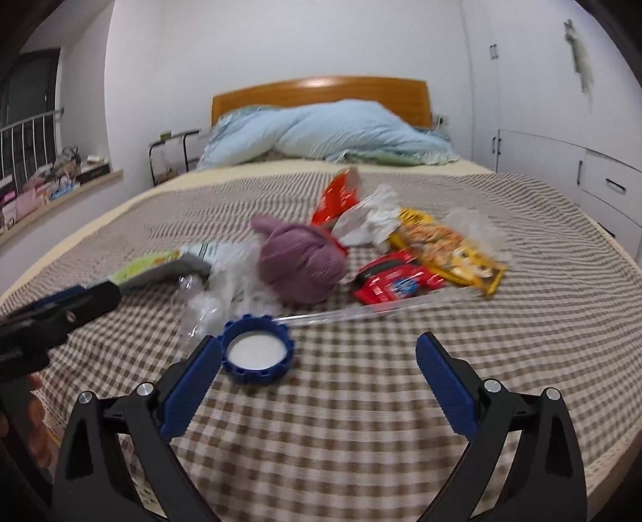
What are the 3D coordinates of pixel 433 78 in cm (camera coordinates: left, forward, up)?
(-94.3, 142.8, 154.3)

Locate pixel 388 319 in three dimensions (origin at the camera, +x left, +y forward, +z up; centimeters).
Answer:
(-5.8, 19.9, -4.5)

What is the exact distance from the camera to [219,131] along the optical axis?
1.479m

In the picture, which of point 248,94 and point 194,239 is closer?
point 194,239

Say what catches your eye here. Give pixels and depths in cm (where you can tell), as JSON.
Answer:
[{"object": "clear straw", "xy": [361, 311]}, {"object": "blue bottle cap", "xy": [258, 348], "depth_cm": 16.3}, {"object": "red packet", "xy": [395, 281], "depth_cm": 23.1}]

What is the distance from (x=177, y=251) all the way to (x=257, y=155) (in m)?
1.212

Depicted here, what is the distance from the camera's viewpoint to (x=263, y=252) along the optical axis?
8.29 inches

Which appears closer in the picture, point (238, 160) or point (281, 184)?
point (281, 184)

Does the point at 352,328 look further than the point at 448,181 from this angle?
No

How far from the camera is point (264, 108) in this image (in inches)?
58.76

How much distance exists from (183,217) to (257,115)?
4.236 ft

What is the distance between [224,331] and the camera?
0.162m

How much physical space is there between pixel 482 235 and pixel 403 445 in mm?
251

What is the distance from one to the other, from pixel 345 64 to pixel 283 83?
20.44 inches

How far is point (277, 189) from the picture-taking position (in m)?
0.617

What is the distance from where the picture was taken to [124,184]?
1.387m

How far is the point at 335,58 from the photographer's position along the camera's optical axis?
145.4 cm

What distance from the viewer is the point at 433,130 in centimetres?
158.9
